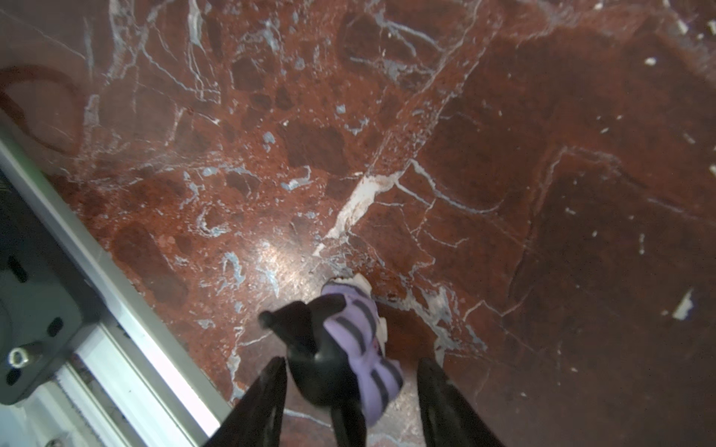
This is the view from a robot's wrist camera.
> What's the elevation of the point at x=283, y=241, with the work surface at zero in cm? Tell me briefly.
It's 0.0 cm up.
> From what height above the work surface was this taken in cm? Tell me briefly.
It's 12.0 cm up.
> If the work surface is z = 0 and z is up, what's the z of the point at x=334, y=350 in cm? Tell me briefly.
Its height is 5.2 cm.
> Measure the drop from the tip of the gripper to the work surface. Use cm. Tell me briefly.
I'd estimate 2.6 cm.
